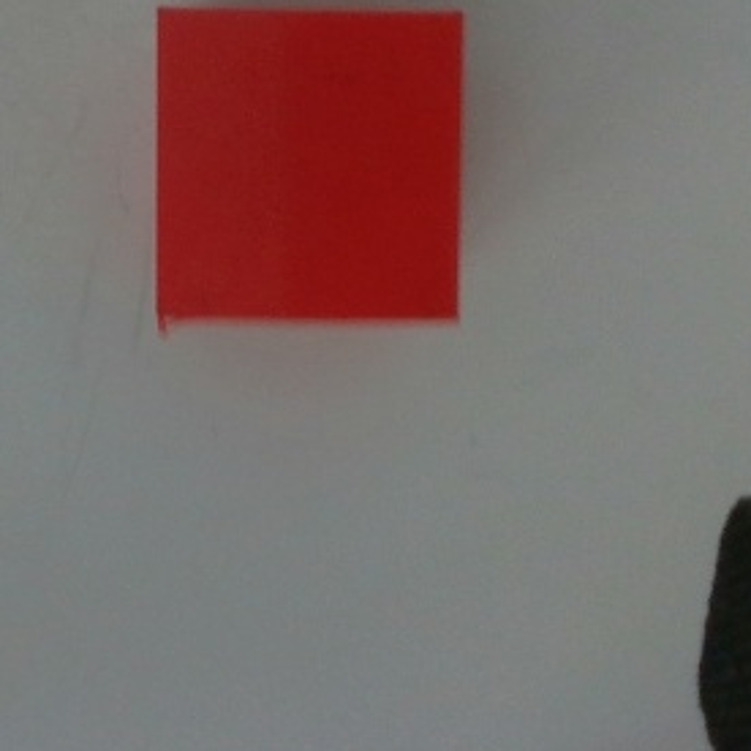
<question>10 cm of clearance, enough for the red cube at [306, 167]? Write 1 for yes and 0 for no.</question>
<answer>1</answer>
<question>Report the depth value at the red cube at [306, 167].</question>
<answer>19.2 cm.</answer>
